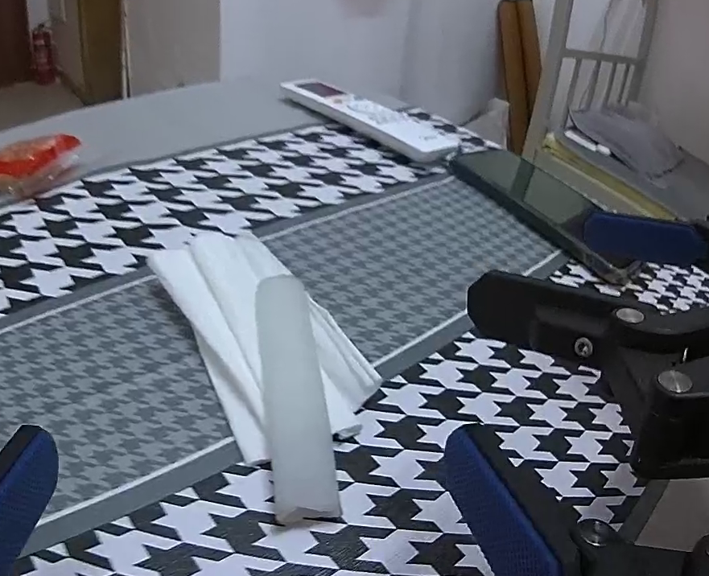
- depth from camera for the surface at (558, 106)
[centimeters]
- Approximately 140.6 cm.
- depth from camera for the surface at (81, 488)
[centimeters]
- Approximately 14.1 cm.
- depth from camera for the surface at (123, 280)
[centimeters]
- Approximately 22.9 cm.
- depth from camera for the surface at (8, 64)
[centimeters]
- Approximately 264.8 cm.
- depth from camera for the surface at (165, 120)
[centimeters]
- Approximately 39.8 cm.
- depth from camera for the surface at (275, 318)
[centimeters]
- Approximately 20.1 cm.
